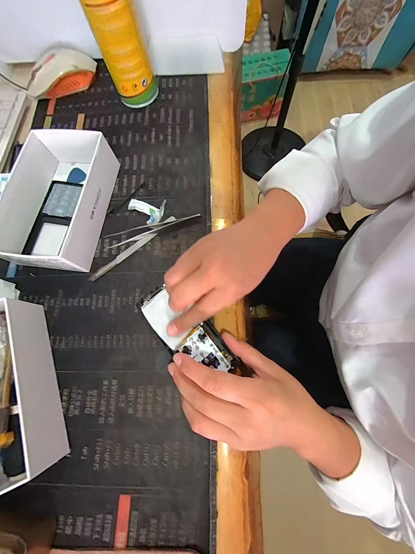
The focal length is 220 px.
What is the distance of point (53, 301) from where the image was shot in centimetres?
28.1

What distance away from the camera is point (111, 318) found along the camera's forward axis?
269 mm

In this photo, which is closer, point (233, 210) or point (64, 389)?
point (64, 389)

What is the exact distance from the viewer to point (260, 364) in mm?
231

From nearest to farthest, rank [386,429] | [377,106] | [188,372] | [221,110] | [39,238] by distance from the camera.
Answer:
[188,372], [386,429], [377,106], [39,238], [221,110]

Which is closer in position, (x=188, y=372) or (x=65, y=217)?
(x=188, y=372)

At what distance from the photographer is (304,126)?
4.277ft

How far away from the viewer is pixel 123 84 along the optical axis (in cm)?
33.7

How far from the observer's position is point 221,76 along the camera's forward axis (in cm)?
38.2

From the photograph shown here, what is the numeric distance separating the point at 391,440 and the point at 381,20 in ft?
6.19

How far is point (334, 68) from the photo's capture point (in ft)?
4.36

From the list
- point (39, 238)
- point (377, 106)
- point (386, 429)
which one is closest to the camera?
point (386, 429)

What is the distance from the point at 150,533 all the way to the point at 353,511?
225 mm

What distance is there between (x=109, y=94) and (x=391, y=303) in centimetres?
51.0

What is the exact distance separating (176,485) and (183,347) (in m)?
0.13

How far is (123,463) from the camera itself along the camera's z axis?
0.23m

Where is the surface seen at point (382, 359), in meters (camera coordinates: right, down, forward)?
(0.181, 0.085, 0.231)

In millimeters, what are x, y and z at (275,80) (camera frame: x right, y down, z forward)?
(345, -995, 1132)

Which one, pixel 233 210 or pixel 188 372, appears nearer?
pixel 188 372

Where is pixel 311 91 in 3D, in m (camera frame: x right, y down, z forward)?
(0.660, -1.171, 1.406)

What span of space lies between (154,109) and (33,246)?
28.2 centimetres

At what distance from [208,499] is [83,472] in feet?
0.42

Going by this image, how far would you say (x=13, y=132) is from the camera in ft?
1.17
